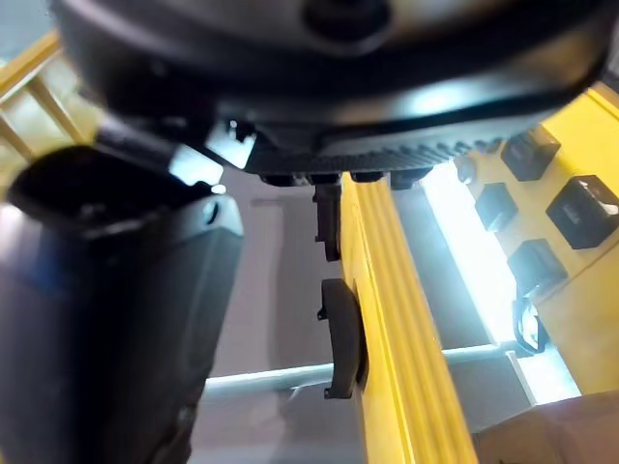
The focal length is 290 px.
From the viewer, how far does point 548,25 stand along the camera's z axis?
4.1 cm

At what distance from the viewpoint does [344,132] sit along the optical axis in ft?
0.204

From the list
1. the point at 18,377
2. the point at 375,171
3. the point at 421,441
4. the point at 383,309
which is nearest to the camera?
the point at 18,377

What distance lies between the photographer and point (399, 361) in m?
0.237

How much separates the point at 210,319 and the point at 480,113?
0.072m

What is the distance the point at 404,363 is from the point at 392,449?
0.230 feet

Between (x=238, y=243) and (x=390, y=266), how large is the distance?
228 millimetres

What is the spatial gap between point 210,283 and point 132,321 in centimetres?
2.1

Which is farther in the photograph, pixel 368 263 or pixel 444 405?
pixel 368 263

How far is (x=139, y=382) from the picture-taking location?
0.057 metres

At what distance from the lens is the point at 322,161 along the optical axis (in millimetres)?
86

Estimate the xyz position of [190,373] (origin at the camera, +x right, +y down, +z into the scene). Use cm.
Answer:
(-2.9, 3.1, 6.6)

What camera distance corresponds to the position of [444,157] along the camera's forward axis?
0.075 meters

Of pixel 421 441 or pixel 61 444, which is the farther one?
pixel 421 441

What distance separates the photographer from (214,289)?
7.0cm

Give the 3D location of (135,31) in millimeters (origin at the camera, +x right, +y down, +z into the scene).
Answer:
(-27, -31, 42)

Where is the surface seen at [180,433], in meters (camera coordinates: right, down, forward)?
(-0.033, 0.047, 0.070)

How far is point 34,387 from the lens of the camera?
4.3 cm

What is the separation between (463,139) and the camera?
0.206 feet

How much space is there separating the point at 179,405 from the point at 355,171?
80mm

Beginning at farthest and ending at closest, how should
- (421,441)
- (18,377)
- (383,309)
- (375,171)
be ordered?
(383,309) > (421,441) > (375,171) > (18,377)

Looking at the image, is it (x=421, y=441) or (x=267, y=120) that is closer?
(x=267, y=120)

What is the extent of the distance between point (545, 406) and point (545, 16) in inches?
13.60
